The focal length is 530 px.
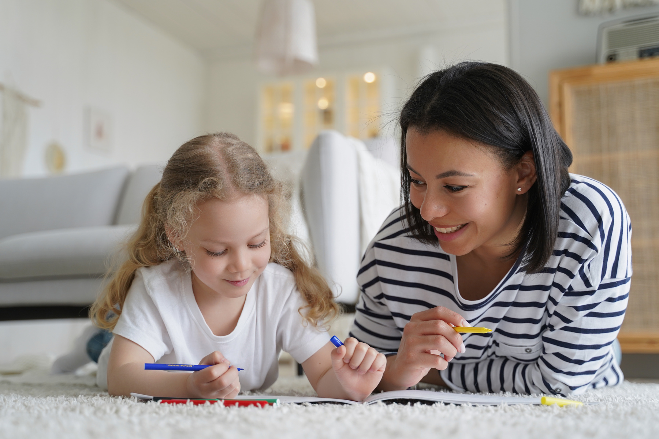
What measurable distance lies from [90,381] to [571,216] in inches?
46.2

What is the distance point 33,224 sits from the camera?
2379 millimetres

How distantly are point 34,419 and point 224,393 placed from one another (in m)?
0.27

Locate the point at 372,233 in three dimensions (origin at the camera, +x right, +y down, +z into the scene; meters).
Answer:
(0.14, 0.05, 1.77)

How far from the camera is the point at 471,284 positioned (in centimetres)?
106

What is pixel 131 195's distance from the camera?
7.93ft

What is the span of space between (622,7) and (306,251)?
1.78m

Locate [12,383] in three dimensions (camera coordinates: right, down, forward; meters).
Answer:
(-0.80, 0.41, 1.33)

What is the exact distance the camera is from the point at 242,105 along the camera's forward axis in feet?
18.5

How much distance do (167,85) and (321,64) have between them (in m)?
1.53

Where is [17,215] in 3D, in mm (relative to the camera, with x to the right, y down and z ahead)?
(-1418, -19, 2410)

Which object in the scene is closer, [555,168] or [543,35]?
[555,168]

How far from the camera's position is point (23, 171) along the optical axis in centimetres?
361

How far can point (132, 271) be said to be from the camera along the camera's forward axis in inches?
42.2

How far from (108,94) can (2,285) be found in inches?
117

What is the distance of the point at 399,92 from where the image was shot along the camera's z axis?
4.90 meters

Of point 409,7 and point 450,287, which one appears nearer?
point 450,287

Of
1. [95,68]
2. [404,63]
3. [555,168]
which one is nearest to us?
[555,168]

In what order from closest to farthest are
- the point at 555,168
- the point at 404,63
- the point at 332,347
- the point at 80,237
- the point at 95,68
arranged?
the point at 555,168
the point at 332,347
the point at 80,237
the point at 95,68
the point at 404,63

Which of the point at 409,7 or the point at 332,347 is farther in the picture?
the point at 409,7

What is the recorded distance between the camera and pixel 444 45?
4.93 m

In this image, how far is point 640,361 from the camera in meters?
2.06

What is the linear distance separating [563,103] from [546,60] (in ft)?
0.86
